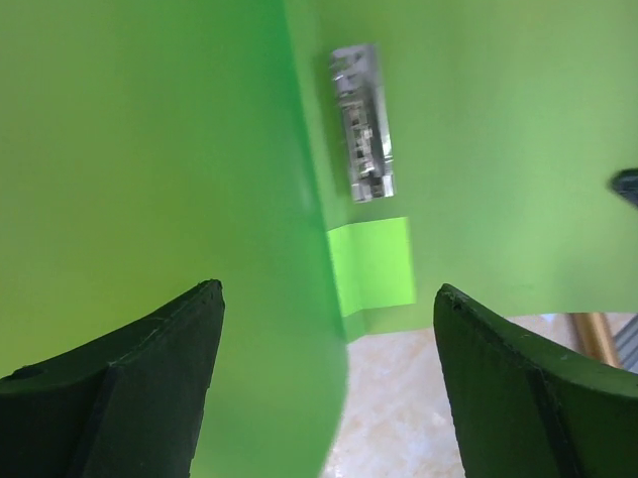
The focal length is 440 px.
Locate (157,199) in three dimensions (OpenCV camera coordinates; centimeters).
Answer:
(-9.1, -2.2, 24.6)

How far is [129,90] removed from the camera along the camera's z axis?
22.8 centimetres

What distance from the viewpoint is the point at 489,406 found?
0.097m

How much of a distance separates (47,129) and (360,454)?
1.089ft

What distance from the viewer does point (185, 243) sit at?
0.849ft

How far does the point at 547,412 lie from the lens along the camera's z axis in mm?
71

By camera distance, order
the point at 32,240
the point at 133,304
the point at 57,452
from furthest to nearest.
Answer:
the point at 133,304 → the point at 32,240 → the point at 57,452

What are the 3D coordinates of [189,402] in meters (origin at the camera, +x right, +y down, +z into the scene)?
(-0.035, 0.044, 0.117)

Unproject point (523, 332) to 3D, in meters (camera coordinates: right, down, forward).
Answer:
(0.047, 0.022, 0.100)

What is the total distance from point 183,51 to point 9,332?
172 millimetres

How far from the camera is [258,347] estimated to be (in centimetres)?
29.9

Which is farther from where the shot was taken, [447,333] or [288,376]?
[288,376]

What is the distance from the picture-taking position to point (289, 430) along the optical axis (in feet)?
1.065

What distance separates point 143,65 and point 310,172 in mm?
118

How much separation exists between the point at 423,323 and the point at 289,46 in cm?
24.6

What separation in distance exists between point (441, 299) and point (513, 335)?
44mm

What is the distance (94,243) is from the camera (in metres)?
0.233

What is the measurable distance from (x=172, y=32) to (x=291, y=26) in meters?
0.073

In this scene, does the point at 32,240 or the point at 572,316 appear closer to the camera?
the point at 32,240

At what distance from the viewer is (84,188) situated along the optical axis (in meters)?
0.226

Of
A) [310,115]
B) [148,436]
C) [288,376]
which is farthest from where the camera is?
[288,376]

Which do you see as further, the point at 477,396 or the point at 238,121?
the point at 238,121

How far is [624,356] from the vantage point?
0.618 m
